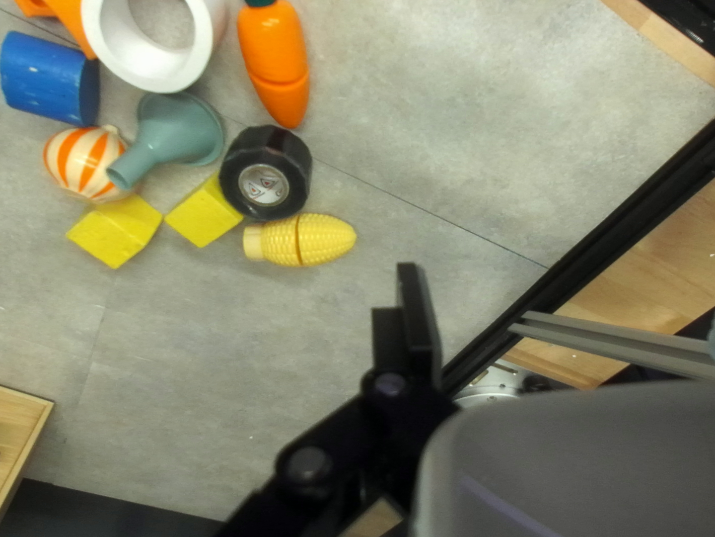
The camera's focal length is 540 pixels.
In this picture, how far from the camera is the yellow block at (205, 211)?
Somewhere near 35.3 centimeters.

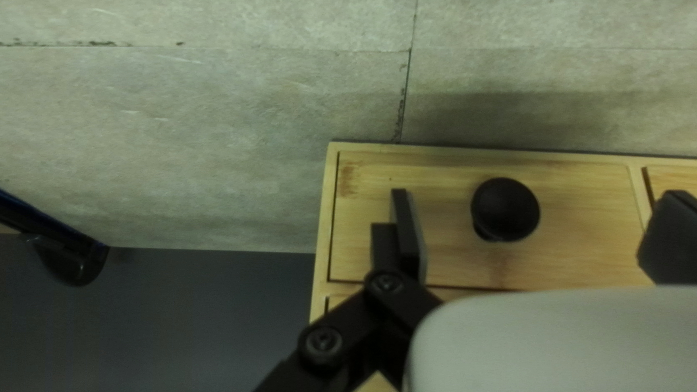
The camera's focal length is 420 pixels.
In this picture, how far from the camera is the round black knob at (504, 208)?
Somewhere near 19.4 centimeters.

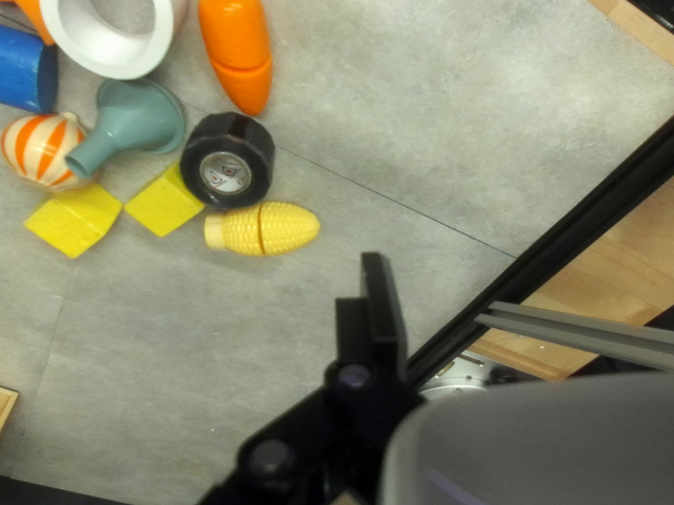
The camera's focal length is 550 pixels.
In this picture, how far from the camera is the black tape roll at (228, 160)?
Somewhere near 32.9 centimeters.

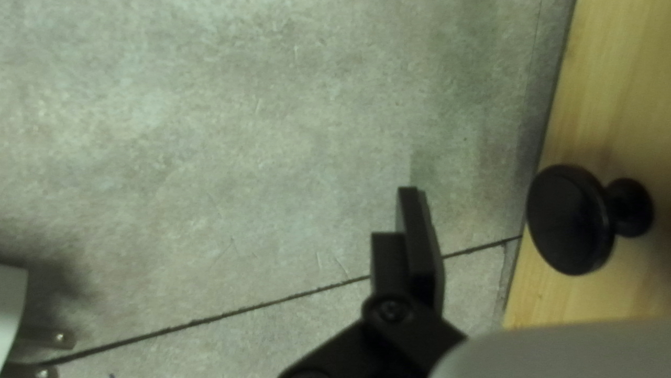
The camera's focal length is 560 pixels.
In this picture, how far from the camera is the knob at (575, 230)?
Somewhere near 16.5 centimeters.

